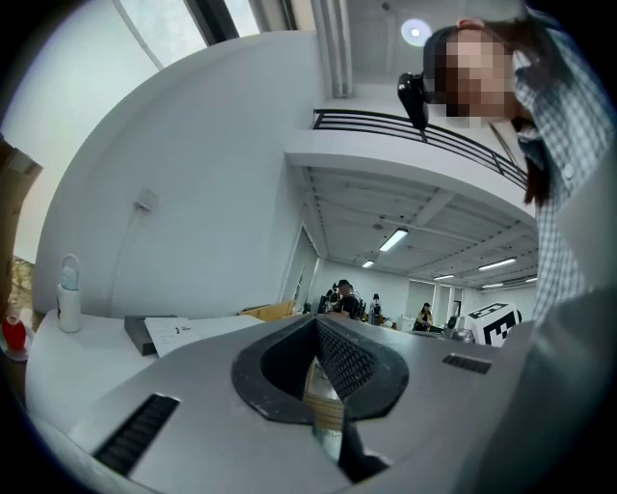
Distance of the notebook at 189,331 from the lens?
Answer: 0.408m.
Compare the spot at pixel 355,154 with the spot at pixel 235,242: which one is closer to the camera?
Answer: The spot at pixel 235,242.
Tell me if the spot at pixel 392,306 is nearer to the camera than 10m. (Y/N)
Answer: Y.
